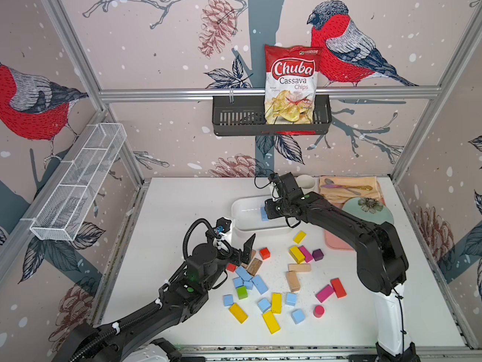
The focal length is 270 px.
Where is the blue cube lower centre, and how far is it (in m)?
(263, 304), 0.855 m
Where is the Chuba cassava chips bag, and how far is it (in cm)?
(291, 72), 83.8 cm
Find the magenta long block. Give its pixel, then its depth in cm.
(323, 293), 88.7 cm
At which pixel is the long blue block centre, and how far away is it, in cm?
(260, 284), 90.5 cm
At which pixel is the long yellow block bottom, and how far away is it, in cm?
(272, 325), 82.3 cm
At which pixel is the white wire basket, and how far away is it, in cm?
(100, 143), 91.4 cm
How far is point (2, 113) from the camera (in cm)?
61.1
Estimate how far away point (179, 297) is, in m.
0.602
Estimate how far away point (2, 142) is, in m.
0.617
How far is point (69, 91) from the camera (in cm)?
83.2
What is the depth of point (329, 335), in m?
0.815
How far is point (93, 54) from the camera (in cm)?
84.9
